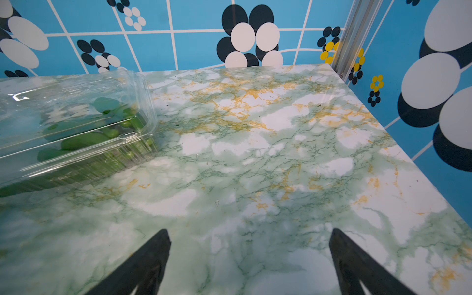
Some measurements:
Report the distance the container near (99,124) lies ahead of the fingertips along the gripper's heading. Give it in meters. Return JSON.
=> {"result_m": 0.122}
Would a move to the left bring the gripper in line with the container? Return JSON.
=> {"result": true}
